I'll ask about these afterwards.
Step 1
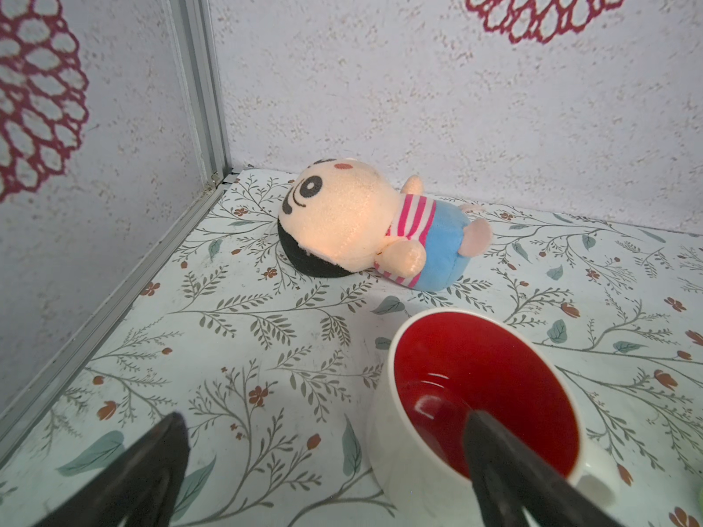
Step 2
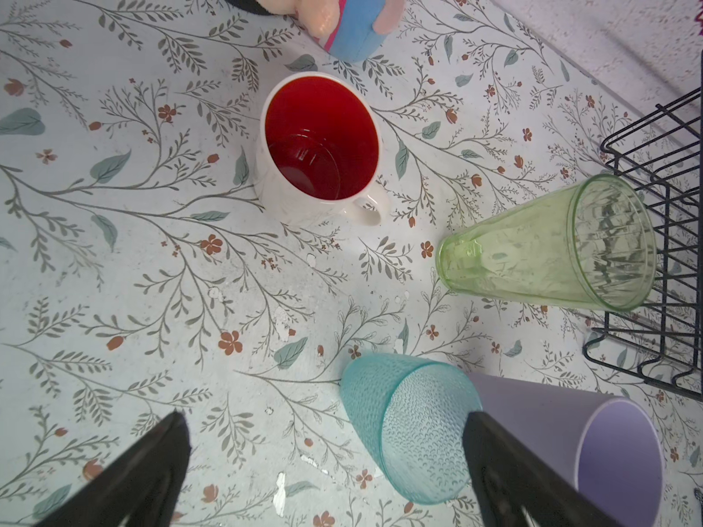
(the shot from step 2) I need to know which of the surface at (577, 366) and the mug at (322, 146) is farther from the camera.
The surface at (577, 366).
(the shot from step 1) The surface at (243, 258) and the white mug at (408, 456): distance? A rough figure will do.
~23 cm.
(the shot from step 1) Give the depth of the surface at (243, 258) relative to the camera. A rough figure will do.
~29 cm.
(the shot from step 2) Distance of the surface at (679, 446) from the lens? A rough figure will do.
~45 cm.
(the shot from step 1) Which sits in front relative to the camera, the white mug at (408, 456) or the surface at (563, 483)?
The surface at (563, 483).
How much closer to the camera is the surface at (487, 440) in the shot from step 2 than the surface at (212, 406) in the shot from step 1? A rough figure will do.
11 cm.
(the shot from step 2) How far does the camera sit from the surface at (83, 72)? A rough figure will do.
~21 cm.
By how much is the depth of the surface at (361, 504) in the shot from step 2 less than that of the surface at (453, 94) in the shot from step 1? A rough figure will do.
12 cm.
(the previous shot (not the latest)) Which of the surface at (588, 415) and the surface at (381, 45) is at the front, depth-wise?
The surface at (588, 415).
